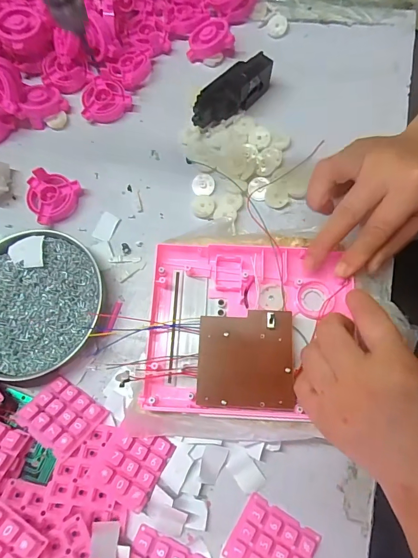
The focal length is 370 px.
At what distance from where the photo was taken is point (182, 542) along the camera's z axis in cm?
28.9

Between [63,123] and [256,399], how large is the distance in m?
0.358

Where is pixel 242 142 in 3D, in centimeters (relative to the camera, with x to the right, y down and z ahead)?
(3.5, -14.2, 38.7)

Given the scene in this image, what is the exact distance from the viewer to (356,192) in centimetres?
27.5

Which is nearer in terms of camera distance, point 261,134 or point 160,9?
point 261,134

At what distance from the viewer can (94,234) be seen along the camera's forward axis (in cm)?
37.5

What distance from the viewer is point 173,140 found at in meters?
0.400

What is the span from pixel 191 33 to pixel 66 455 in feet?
1.495

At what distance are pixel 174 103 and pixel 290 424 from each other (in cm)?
34.9

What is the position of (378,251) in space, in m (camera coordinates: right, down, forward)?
(0.131, -0.022, 0.286)

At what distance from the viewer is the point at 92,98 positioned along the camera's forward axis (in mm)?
407

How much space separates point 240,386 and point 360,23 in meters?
0.430

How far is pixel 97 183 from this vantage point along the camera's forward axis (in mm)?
393

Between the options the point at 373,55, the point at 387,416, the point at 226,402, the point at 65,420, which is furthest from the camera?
the point at 373,55

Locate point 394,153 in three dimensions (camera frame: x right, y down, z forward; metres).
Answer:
(0.138, -0.093, 0.276)

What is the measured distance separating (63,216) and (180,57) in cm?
23.7

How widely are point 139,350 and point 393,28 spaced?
450mm

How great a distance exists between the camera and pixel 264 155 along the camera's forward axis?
377mm

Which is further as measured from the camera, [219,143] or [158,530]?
[219,143]

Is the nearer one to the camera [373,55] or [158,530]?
[158,530]

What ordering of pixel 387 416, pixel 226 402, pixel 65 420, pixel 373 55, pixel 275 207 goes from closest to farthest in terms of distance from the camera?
pixel 387 416 < pixel 226 402 < pixel 65 420 < pixel 275 207 < pixel 373 55

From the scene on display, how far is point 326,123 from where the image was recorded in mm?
390

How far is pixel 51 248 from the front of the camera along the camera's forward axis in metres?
0.351
